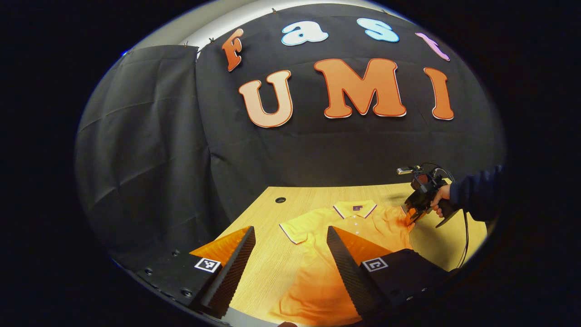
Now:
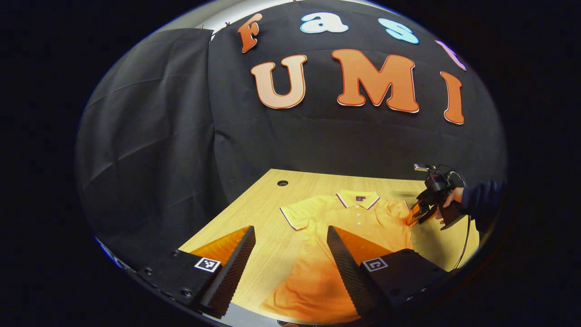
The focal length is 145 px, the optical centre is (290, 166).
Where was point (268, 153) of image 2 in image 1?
[264, 172]
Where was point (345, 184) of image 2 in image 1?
[341, 195]
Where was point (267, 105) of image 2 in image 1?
[258, 124]
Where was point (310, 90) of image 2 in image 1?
[297, 106]
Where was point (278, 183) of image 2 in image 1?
[276, 200]
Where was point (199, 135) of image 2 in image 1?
[195, 157]
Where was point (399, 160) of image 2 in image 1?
[391, 166]
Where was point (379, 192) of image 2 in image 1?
[376, 199]
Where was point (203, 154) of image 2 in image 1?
[201, 175]
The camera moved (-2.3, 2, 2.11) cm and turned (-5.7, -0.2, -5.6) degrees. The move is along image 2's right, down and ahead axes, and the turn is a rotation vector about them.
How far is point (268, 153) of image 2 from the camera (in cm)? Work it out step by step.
In image 1: (264, 172)
Lens distortion: small
With the camera's turn undone = (264, 172) rotated by (5.7, 0.2, 5.6) degrees = (265, 155)
Shift in x = 265 - 268 = -3 px, too small to triangulate
Estimated depth ≈ 83.5 cm
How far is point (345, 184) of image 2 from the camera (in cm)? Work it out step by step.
In image 1: (341, 195)
Lens distortion: small
With the camera's turn undone = (341, 195) rotated by (5.7, 0.2, 5.6) degrees = (338, 185)
Shift in x = 338 - 345 = -7 px, too small to triangulate
Estimated depth ≈ 65.9 cm
